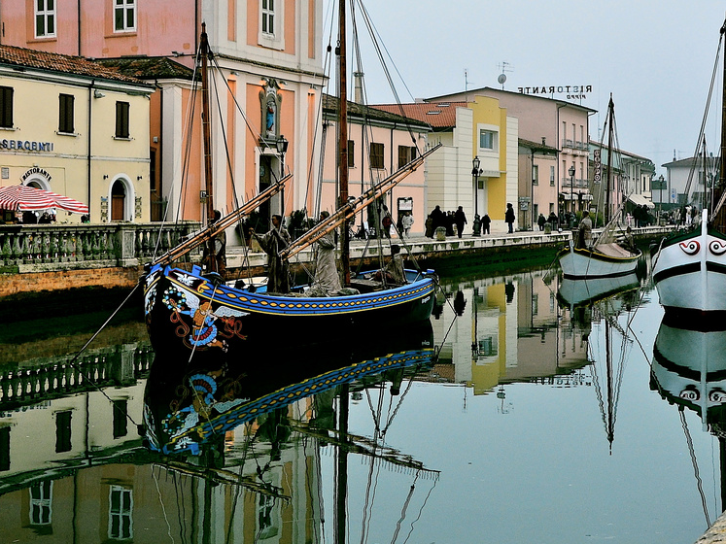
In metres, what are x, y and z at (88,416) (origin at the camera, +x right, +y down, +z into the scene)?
(-3.96, 2.07, 16.23)

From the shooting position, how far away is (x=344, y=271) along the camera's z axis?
1084 inches

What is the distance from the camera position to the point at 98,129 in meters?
34.9

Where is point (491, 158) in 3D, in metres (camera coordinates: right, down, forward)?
(7.92, -7.00, 67.88)

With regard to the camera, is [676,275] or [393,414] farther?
[676,275]

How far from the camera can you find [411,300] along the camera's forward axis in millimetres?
26136

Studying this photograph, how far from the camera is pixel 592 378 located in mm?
21343

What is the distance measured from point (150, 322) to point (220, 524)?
395 inches

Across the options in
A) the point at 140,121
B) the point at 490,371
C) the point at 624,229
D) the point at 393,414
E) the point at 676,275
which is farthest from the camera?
the point at 624,229

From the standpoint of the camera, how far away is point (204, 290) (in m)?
20.3

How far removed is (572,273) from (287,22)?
14.8 m

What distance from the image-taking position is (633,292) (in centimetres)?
4298

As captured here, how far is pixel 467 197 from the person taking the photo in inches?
2531

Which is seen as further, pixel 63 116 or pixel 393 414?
pixel 63 116

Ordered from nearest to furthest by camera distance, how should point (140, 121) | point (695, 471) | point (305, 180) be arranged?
point (695, 471) < point (140, 121) < point (305, 180)

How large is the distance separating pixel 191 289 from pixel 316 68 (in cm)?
2571

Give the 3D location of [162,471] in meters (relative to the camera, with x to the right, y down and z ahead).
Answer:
(-2.32, 2.30, 13.09)

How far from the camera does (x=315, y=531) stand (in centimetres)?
1101

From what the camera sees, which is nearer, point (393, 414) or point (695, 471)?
point (695, 471)

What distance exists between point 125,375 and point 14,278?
6.91m

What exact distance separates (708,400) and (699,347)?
7020 mm

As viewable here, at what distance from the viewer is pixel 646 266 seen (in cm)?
5683

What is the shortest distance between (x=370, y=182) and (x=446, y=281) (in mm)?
10769
